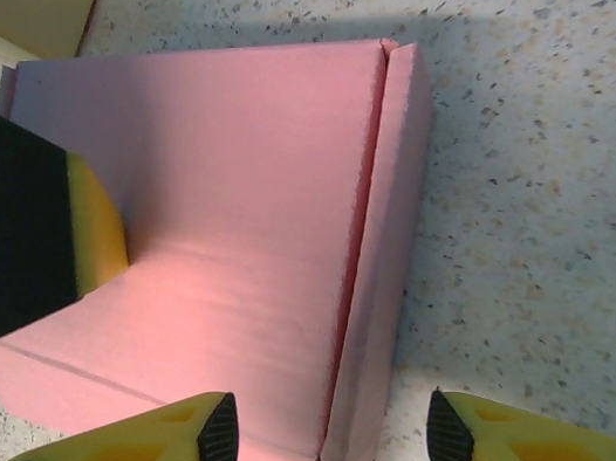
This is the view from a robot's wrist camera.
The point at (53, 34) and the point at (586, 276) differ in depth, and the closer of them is the point at (586, 276).
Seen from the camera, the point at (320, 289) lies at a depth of 11 cm.
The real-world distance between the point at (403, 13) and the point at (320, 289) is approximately 10 cm.
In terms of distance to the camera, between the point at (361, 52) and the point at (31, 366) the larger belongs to the point at (31, 366).
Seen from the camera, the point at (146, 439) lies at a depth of 7 cm.
